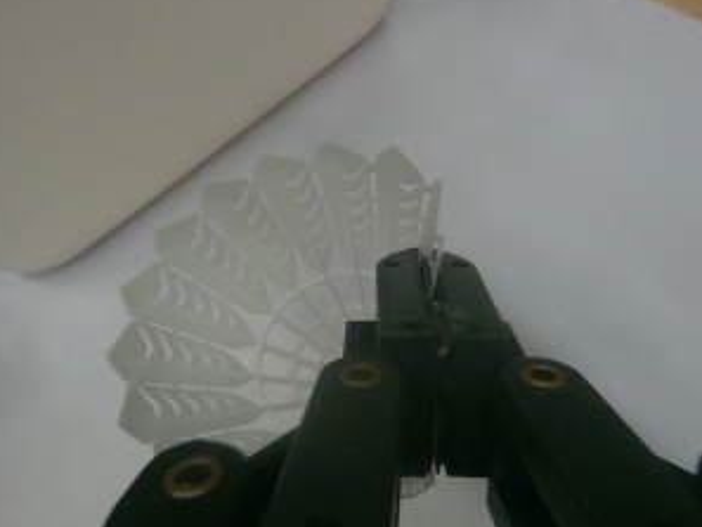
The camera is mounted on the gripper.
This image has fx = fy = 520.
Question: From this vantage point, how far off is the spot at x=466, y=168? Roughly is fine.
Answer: 24 cm

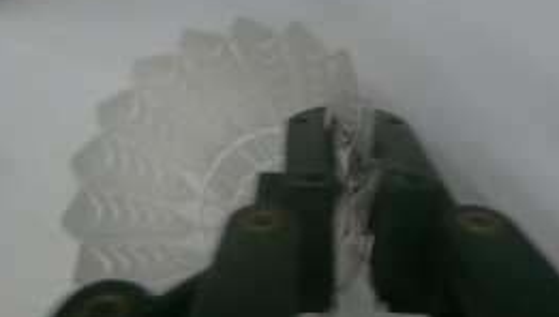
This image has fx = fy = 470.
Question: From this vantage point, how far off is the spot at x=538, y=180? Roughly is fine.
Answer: 15 cm

